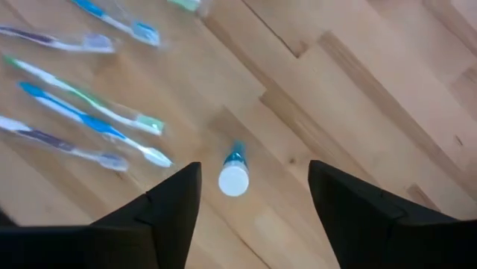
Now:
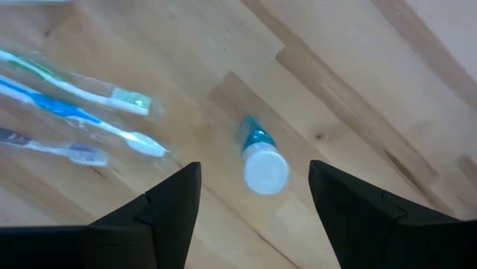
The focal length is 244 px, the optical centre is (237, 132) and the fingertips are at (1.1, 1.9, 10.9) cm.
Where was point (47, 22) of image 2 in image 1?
[97, 65]
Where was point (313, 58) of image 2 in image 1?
[288, 101]
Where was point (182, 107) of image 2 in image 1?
[186, 131]
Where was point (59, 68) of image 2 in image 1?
[102, 97]
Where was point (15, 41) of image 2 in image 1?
[74, 77]
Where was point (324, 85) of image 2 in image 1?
[297, 122]
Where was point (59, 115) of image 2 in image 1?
[97, 131]
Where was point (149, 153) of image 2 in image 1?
[159, 164]
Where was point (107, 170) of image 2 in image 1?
[126, 175]
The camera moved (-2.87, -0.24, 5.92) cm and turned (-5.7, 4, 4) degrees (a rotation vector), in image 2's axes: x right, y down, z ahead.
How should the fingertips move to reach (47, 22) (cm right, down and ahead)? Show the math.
Match in image 1: (97, 65)
Lens distortion: small
Corrected for the turn = (97, 65) rotated by (5.7, -4, -4) degrees = (63, 46)
Parallax in y = 46 − 22 = 24 px
Pixels from centre = 46 − 132 = -86 px
Depth = (focal length × move down − pixels from centre × move ahead) ÷ parallax = (244 × (-0.24) − (-86) × 5.92) ÷ 24 = (-58.56 − (-509.12)) ÷ 24 = 450.56 ÷ 24 = 18.8 cm
Right of the camera ≈ -14.9 cm
Down from the camera ≈ -8.5 cm
From the fingertips = (right, down, depth) − fingertips = (-14.9, -8.5, 18.8) − (1.1, 1.9, 10.9) = (-16.0, -10.4, 7.9) cm
Would the fingertips close on that exact spot? no
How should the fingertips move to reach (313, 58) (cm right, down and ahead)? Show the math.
Match in image 1: (288, 101)
Lens distortion: small
Corrected for the turn = (288, 101) rotated by (5.7, -4, -4) degrees = (268, 74)
Parallax in x = 268 − 313 = -45 px
Pixels from centre = 268 − 237 = 31 px
Depth = (focal length × move right − pixels from centre × move ahead) ÷ parallax = (244 × (-2.87) − 31 × 5.92) ÷ (-45) = (-700.28 − 183.52) ÷ (-45) = -883.8 ÷ (-45) = 19.6 cm
Right of the camera = (x − centre x) × depth ÷ focal length = (313 − 237) × 19.6 ÷ 244 = 6.1 cm
Down from the camera = (y − centre y) × depth ÷ focal length = (58 − 132) × 19.6 ÷ 244 = -5.9 cm
From the fingertips = (right, down, depth) − fingertips = (6.1, -5.9, 19.6) − (1.1, 1.9, 10.9) = (5.0, -7.8, 8.7) cm
Would the fingertips close on that exact spot? no
